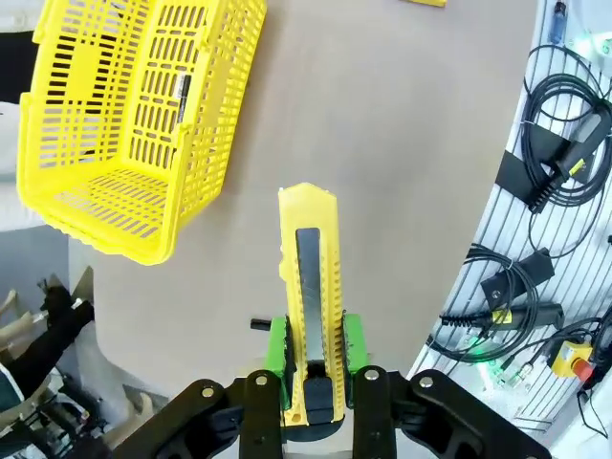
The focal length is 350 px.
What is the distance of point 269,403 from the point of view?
0.303ft

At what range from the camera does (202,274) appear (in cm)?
52.9

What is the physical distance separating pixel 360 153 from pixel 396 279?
0.591 ft

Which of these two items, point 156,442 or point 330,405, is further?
point 330,405

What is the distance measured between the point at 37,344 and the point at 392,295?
5.864 feet

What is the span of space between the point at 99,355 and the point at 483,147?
2495mm

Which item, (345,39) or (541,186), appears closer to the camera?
(345,39)

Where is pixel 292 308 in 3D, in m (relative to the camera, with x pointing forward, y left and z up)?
(0.133, 0.005, -0.029)

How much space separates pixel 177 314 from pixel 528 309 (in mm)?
640

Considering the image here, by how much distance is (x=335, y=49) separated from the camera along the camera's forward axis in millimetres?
400

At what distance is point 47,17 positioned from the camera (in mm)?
266

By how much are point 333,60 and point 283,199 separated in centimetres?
35.3

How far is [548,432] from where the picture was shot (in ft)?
2.110

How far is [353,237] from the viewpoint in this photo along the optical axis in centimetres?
46.4

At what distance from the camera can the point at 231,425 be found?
0.096 meters

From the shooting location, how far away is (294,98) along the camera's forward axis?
42.8cm

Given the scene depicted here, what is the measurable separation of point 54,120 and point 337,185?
0.389m

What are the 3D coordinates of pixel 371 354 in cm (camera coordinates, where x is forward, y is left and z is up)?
(50.8, -10.3, -18.8)

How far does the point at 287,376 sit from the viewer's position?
117 millimetres

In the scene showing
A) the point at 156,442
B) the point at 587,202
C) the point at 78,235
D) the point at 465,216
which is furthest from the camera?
the point at 587,202

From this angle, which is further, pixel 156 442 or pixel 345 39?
pixel 345 39

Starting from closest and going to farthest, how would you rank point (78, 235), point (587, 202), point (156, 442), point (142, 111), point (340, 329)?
point (156, 442)
point (340, 329)
point (78, 235)
point (142, 111)
point (587, 202)

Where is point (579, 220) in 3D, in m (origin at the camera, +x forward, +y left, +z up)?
(0.511, -0.522, 0.025)
